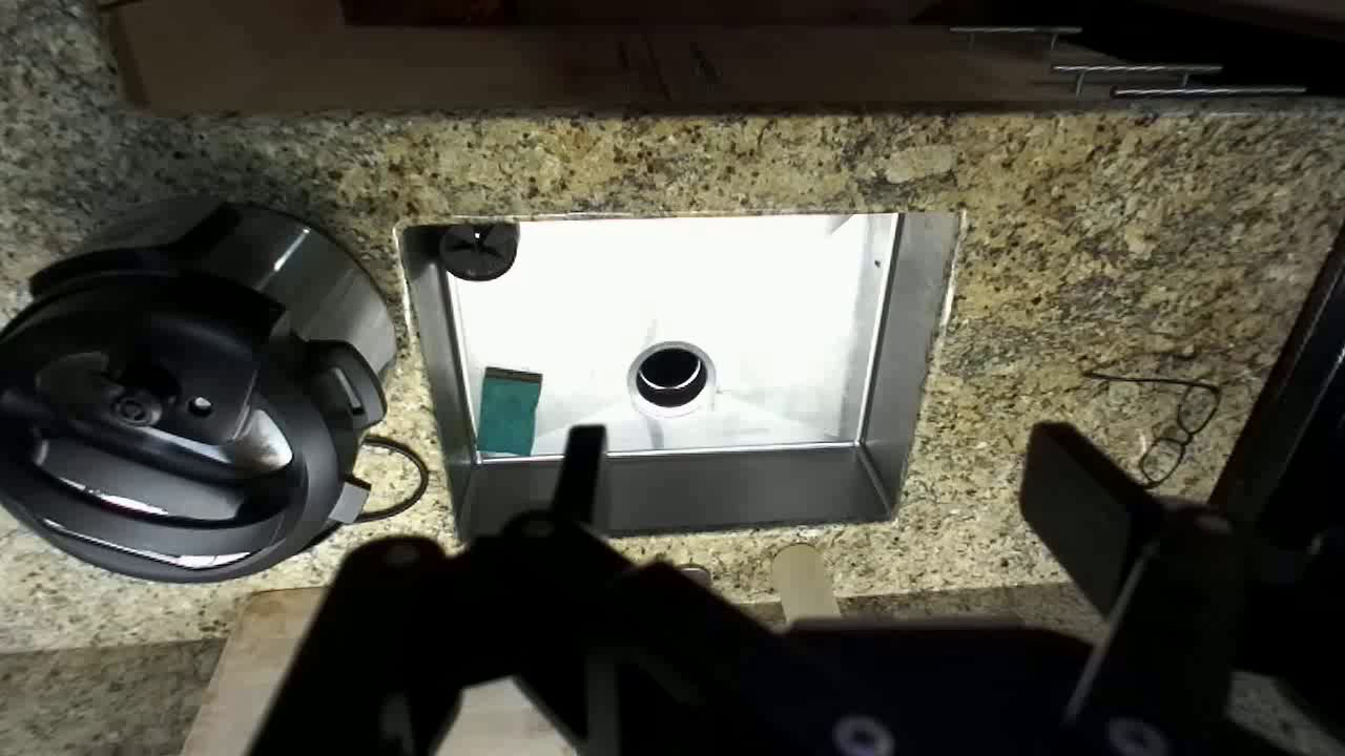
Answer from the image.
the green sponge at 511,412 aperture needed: 7 cm.
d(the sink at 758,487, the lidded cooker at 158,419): 68 cm.
